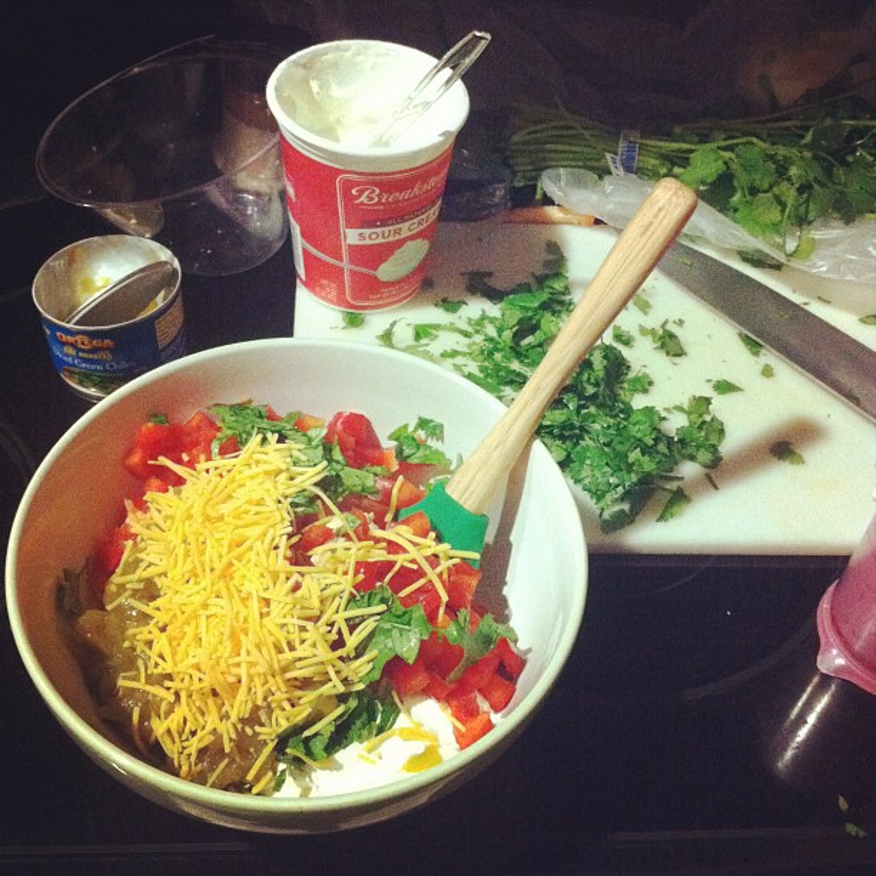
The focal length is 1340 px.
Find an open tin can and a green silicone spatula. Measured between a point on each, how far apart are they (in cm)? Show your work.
Open tin can: at (106, 342), depth ≈ 68.4 cm
Green silicone spatula: at (557, 367), depth ≈ 63.9 cm
Offset in the image plane ≈ 22.7 cm
Depth offset = 68.4 - 63.9 = 4.5 cm
Straight-line distance = √(offset in the image plane² + depth offset²) = √(22.7² + 4.5²) = 23.1 cm
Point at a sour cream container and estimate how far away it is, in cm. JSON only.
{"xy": [355, 175], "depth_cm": 68.5}
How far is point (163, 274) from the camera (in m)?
0.72
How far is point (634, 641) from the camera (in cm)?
67.4
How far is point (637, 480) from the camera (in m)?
0.70
